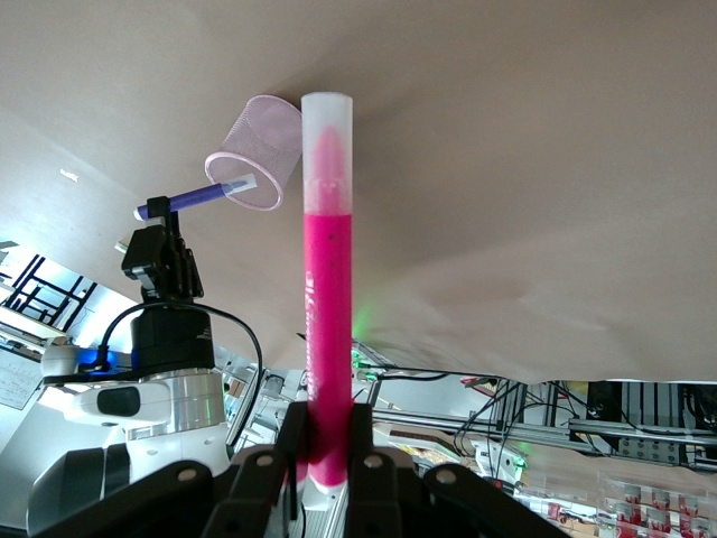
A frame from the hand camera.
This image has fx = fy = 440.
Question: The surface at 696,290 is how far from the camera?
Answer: 539 mm

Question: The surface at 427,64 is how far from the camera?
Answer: 390 mm

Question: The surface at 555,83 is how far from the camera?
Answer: 367 mm

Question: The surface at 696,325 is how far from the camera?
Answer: 602 mm

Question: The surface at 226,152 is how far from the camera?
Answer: 438 mm

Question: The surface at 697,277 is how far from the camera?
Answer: 519 mm

